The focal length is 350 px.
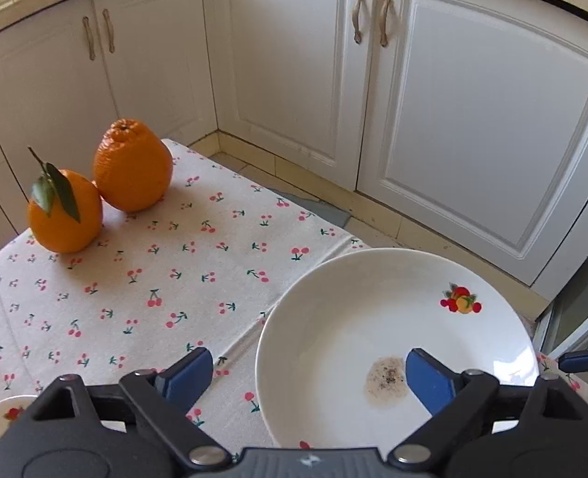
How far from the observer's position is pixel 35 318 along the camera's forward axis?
242mm

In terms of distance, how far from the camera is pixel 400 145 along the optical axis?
0.842 meters

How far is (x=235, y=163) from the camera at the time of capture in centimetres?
132.9

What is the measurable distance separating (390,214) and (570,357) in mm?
859

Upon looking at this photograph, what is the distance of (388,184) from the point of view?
943 mm

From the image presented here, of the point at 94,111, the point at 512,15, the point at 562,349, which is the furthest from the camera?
the point at 94,111

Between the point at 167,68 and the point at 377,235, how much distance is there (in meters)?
0.881

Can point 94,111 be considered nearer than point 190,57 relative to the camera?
Yes

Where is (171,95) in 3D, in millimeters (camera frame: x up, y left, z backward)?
(500, 422, -1080)

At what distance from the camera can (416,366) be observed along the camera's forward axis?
0.125 m

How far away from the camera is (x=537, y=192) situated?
64.1 centimetres

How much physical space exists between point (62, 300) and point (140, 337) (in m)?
0.096

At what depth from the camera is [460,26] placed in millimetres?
549

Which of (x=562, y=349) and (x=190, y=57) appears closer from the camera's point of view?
(x=562, y=349)

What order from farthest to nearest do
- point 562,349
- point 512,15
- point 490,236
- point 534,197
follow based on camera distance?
point 490,236
point 534,197
point 562,349
point 512,15

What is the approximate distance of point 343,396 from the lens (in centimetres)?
20.2

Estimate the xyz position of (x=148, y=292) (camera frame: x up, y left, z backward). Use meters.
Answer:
(-0.042, 0.119, -0.264)

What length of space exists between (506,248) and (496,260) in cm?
5.2

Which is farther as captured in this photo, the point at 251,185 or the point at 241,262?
the point at 251,185

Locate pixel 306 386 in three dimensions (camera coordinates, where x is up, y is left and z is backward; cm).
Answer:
(-9.2, -0.7, -20.3)

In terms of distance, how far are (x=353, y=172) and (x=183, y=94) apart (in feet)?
2.161

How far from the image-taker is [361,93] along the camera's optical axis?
2.663 ft

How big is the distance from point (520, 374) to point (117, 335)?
28.8 centimetres
